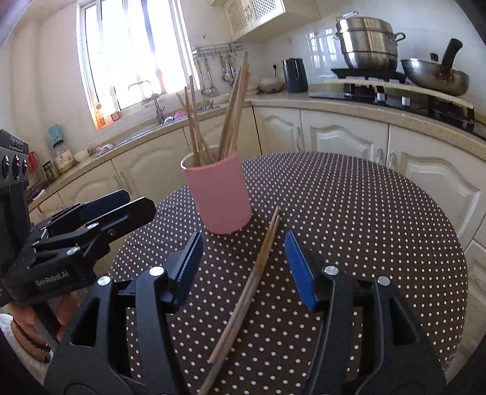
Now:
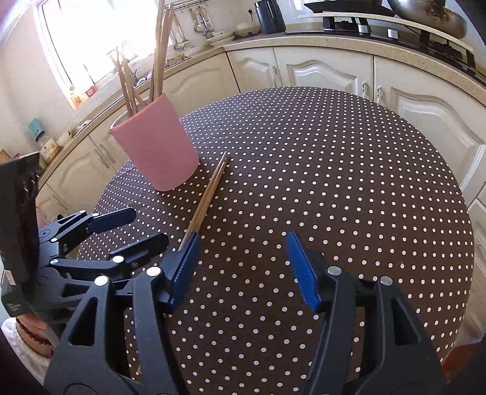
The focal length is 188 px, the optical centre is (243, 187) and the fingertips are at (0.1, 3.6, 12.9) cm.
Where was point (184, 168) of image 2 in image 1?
[240, 217]
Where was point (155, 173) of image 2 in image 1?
[214, 217]
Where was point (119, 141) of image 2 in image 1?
[188, 183]
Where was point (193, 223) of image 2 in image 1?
[258, 264]
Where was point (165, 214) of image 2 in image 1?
[225, 254]
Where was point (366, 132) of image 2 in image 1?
[380, 194]
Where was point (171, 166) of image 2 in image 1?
[229, 212]
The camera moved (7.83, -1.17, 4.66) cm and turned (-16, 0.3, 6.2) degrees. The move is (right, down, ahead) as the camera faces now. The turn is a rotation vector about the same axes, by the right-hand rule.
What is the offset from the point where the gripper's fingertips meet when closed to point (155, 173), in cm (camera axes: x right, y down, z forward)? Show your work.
Same point in image 1: (214, 217)
Lens distortion: too large to triangulate
Estimated depth ≈ 21.4 cm
Right of the camera ≈ -11.0 cm
Down from the camera ≈ -1.8 cm
Offset = (right, down, depth) − fingertips = (-11.0, -1.8, 21.4) − (0.1, 3.6, 12.9) = (-11.1, -5.4, 8.5) cm
If I closed now, would that point be between the fingertips? no
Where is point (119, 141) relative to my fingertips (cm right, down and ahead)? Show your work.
Same point in image 1: (188, 183)
Lens distortion: too large to triangulate
Estimated depth ≈ 17.7 cm
Right of the camera ≈ -14.4 cm
Down from the camera ≈ -5.4 cm
Offset = (right, down, depth) − fingertips = (-14.4, -5.4, 17.7) − (0.1, 3.6, 12.9) = (-14.5, -9.0, 4.8) cm
If I closed now, would that point be between the fingertips? no
